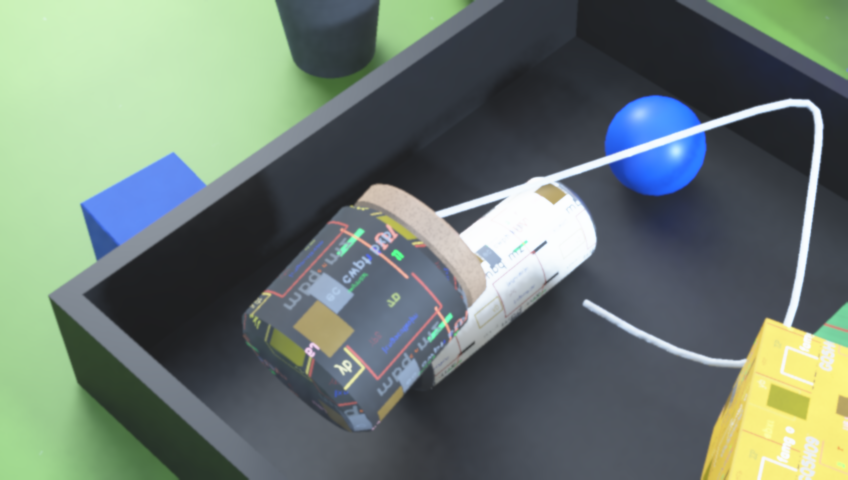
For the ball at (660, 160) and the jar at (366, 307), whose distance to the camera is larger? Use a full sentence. Comparing how far the ball at (660, 160) and the jar at (366, 307) are from the camera, the farther is the ball.
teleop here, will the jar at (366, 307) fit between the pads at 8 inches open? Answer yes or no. yes
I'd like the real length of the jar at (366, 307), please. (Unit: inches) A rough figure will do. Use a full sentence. A ruler laid along the jar at (366, 307) would read about 4 inches.
